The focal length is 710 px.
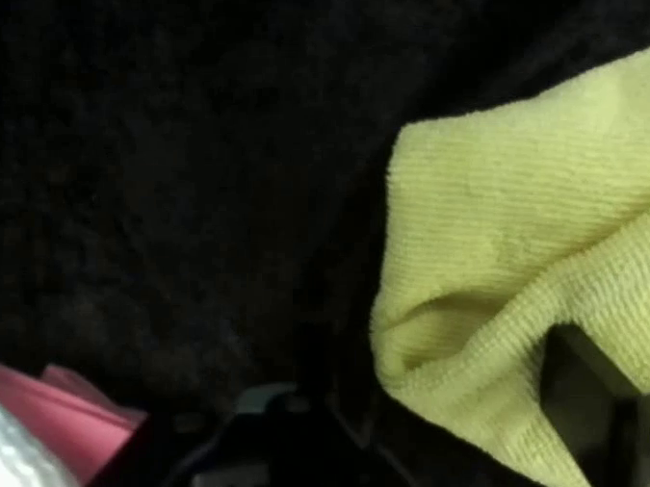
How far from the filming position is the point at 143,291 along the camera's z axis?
18.6cm

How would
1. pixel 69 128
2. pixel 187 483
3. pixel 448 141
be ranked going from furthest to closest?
pixel 69 128, pixel 448 141, pixel 187 483

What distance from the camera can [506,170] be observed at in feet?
0.511

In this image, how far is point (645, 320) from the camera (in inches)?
5.69

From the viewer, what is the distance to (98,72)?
18.3 centimetres

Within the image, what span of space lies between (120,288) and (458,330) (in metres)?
0.089

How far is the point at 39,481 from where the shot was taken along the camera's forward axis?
0.140 m

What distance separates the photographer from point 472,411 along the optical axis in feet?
0.530

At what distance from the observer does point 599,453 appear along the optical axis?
0.441ft

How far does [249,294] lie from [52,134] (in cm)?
6.7

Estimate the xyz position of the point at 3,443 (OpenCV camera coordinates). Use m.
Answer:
(-0.066, 0.041, 0.143)

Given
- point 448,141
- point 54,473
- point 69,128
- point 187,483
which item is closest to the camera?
point 187,483

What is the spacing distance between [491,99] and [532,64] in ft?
0.043

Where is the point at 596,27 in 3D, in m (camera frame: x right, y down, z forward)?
(0.067, -0.053, 0.177)

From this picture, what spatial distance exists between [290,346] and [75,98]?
0.280 feet

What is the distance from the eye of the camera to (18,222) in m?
0.187

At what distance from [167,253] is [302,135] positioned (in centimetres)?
4.7

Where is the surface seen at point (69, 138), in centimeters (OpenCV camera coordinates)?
(-6.7, -2.8, 18.5)

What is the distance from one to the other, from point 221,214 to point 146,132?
0.029 m

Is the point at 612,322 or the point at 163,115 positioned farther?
the point at 163,115

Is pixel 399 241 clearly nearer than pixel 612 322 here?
No

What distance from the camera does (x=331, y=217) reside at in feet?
0.600
